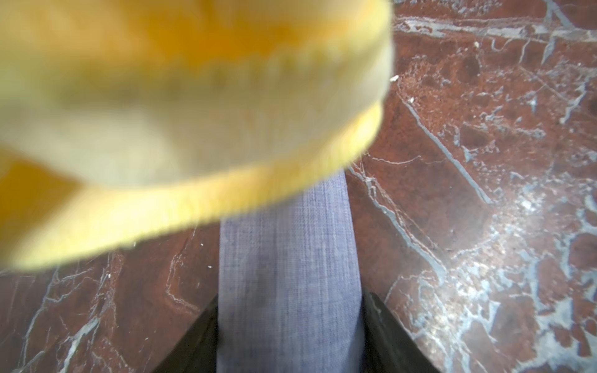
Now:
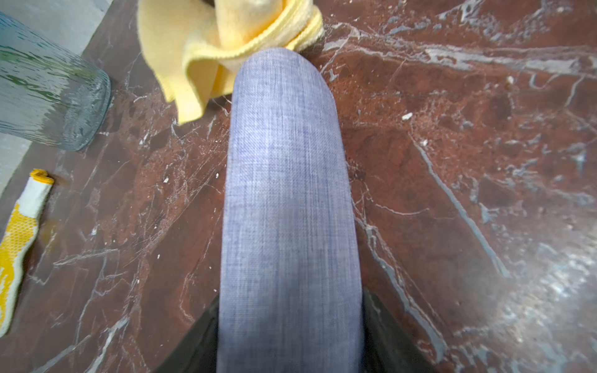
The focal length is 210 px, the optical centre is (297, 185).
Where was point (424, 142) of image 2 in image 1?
[411, 99]
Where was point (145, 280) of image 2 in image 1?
[119, 273]
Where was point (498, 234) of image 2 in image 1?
[479, 169]
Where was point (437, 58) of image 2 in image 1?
[415, 28]
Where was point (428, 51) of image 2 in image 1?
[407, 22]
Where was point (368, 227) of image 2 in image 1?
[368, 179]
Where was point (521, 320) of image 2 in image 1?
[502, 235]
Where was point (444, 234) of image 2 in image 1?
[435, 176]
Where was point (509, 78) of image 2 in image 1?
[476, 43]
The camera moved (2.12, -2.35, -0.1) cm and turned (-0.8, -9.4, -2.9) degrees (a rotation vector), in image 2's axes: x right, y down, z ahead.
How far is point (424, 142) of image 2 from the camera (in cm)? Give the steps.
Match in image 1: (411, 99)
Lens distortion: small
Without the rotation = (411, 99) rotated by (0.8, 9.4, 2.9) degrees = (466, 93)
Parallax in y = 93 - 142 = -49 px
Pixels from centre = 93 - 185 = -92 px
Depth = (focal length * move down - pixels from centre * move ahead) / parallax = (210 * (-2.35) - (-92) * (-0.1)) / (-49) = (-493.5 - 9.2) / (-49) = -502.7 / (-49) = 10.3 cm
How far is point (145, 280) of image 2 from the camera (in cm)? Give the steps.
Match in image 1: (119, 273)
Lens distortion: small
Without the rotation = (119, 273) rotated by (0.8, 9.4, 2.9) degrees = (169, 253)
Parallax in y = 253 - 280 = -27 px
Pixels from centre = 253 - 185 = 68 px
Depth = (focal length * move down - pixels from centre * move ahead) / parallax = (210 * (-2.35) - 68 * (-0.1)) / (-27) = (-493.5 - (-6.8)) / (-27) = -486.7 / (-27) = 18.0 cm
